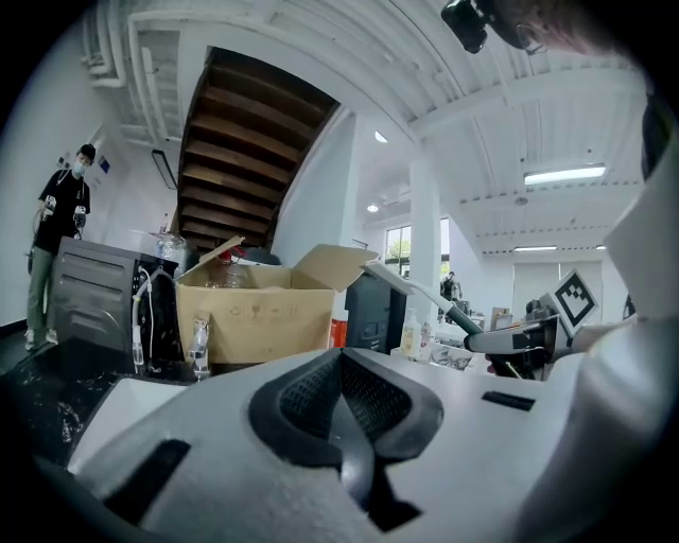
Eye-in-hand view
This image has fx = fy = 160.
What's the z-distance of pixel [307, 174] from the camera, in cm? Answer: 180.5
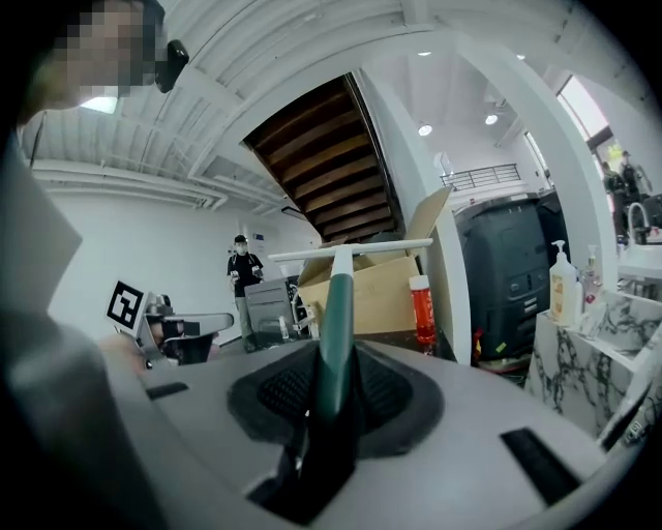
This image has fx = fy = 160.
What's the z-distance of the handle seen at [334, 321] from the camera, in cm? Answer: 11.1
